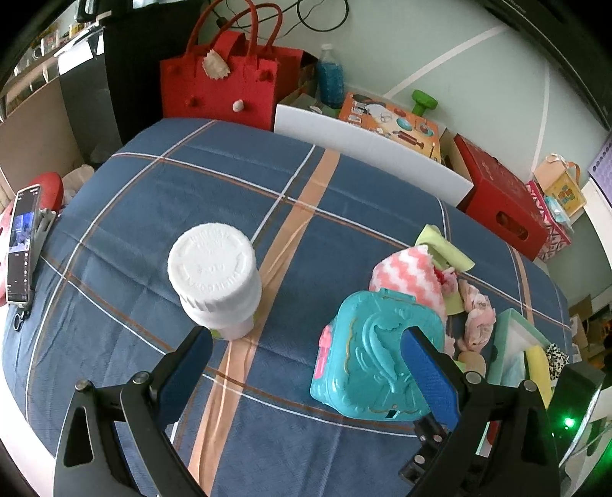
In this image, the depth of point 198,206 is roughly 25 cm.
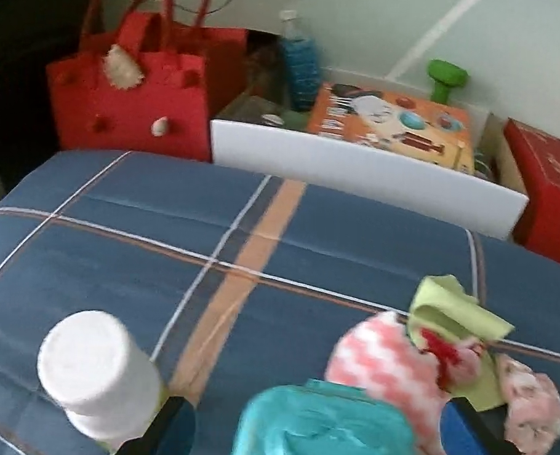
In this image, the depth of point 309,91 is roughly 65 cm.
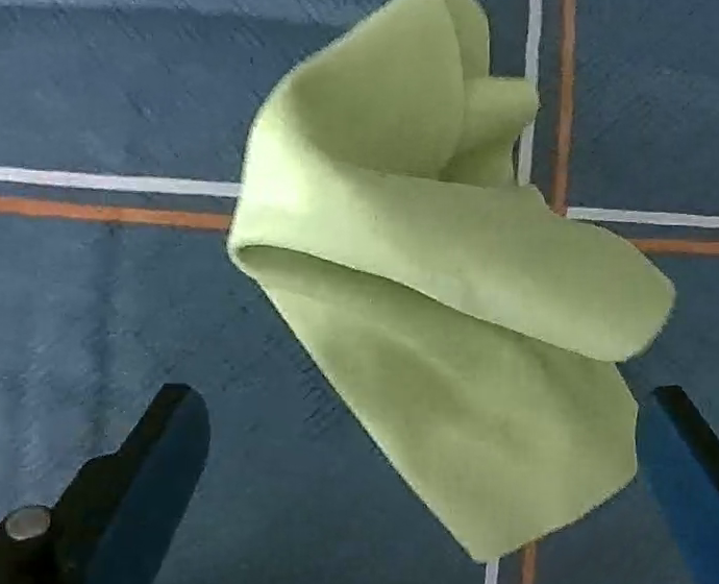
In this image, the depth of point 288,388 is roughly 14 cm.
